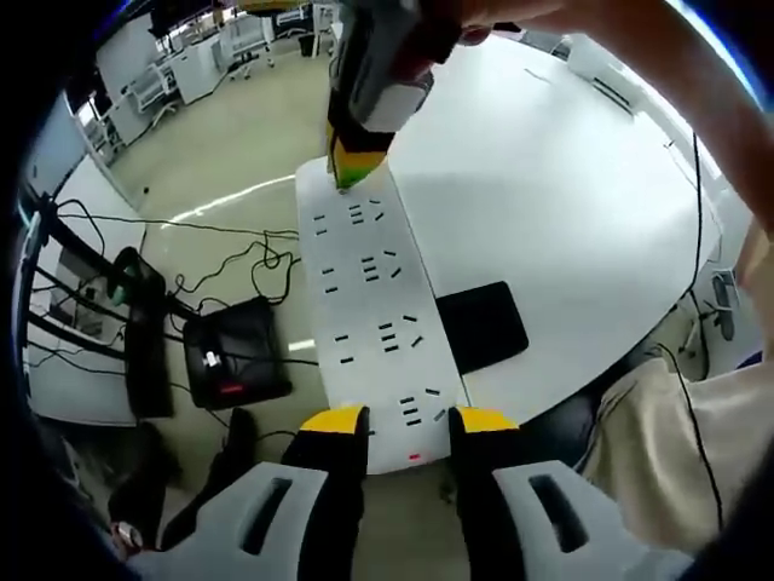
**Question:** If this photo were flipped horizontally, which side of the long white power strip would the red light appear on, right or left?
**Answer:** right

**Question:** If sunlight bounced off a mirror at the long white power strip and landed on the red light, which way in the frame would the reflected light travel, right or left?
**Answer:** left

